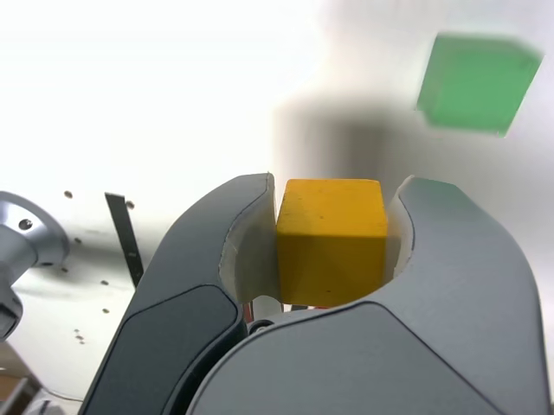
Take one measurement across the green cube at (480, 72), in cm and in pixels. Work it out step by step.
Physical size ≈ 5.0 cm
Opposite edges: (466, 129), (490, 39)
Size in the image = √((490 − 466)² + (129 − 39)²) = 93 px
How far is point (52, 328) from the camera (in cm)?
51.8
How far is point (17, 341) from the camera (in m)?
0.58
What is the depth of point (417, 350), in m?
0.05
